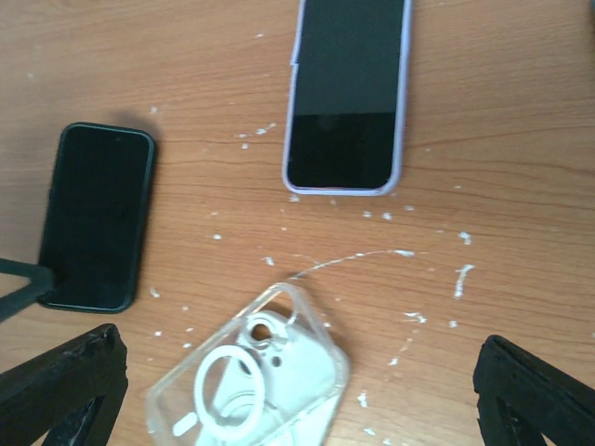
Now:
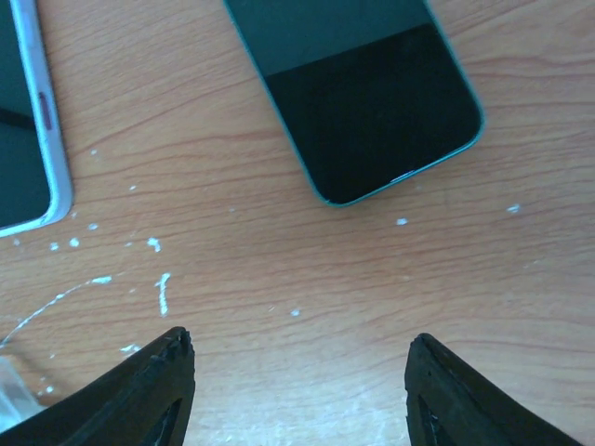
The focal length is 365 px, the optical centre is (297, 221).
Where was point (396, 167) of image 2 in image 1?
out of view
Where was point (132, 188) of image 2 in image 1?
[457, 187]
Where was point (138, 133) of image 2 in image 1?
[476, 144]
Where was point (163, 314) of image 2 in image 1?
[456, 297]
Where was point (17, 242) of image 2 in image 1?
[333, 202]
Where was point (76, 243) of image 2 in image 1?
[389, 217]
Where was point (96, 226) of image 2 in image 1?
[412, 208]
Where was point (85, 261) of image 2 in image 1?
[393, 234]
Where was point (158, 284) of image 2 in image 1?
[459, 271]
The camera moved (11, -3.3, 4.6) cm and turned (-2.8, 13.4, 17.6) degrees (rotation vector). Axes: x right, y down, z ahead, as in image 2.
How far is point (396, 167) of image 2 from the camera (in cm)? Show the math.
In image 1: out of view, so can't triangulate
Estimated depth ≈ 14.3 cm
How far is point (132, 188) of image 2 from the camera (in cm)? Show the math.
In image 1: (457, 187)
Lens distortion: small
Without the rotation = (457, 187) rotated by (2.8, -13.4, -17.6) degrees = (346, 140)
Disparity in x = 346 - 132 = 214 px
Pixels from centre = 346 - 297 = 49 px
Depth = (focal length * move right - pixels from centre * move ahead) / disparity = (365 * 11 - 49 * 4.6) / 214 = (4015 - 225.4) / 214 = 3789.6 / 214 = 17.7 cm
